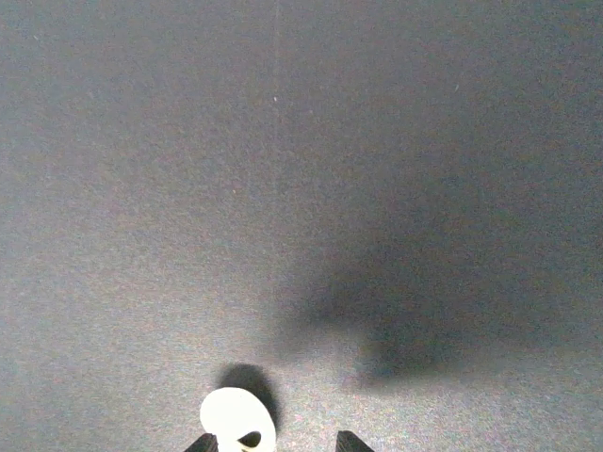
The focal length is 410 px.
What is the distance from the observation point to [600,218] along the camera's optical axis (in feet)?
0.38

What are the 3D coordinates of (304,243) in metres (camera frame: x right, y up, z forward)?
(0.001, -0.005, 0.128)

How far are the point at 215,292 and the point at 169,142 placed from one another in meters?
0.05

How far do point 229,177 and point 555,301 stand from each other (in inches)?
3.97

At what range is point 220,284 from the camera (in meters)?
0.13

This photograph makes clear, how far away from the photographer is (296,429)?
131mm

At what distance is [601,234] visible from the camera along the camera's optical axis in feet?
0.38

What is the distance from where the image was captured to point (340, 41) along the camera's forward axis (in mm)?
124

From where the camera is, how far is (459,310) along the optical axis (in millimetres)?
121

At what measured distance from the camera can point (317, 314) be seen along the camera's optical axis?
5.05 inches

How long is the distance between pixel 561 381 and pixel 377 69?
0.334ft

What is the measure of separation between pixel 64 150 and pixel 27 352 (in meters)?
0.08

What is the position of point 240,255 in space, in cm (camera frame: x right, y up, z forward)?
(-2.0, -1.0, 13.2)

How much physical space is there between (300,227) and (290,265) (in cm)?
1.2

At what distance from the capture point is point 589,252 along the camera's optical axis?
11.5 centimetres

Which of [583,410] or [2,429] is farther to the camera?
[2,429]

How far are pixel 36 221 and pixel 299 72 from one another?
11.1 centimetres

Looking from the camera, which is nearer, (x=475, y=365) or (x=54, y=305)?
(x=475, y=365)

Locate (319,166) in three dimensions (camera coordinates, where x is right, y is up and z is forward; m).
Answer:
(0.005, 0.018, 0.127)

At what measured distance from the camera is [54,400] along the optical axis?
0.483ft

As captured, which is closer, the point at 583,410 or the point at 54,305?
the point at 583,410
